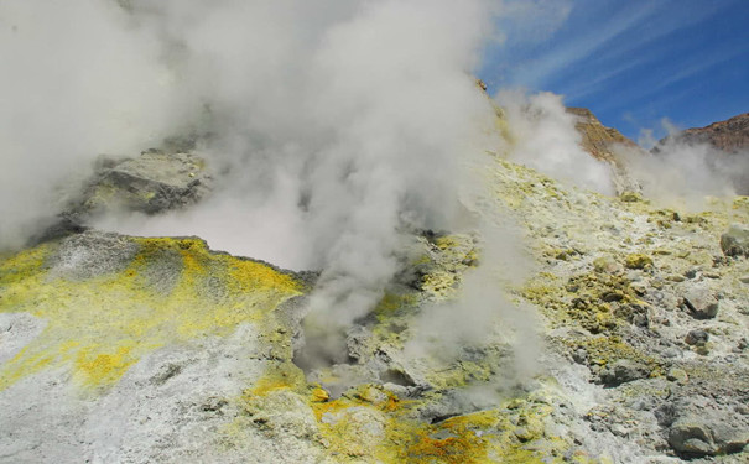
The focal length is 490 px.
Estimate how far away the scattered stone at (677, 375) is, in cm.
824.2
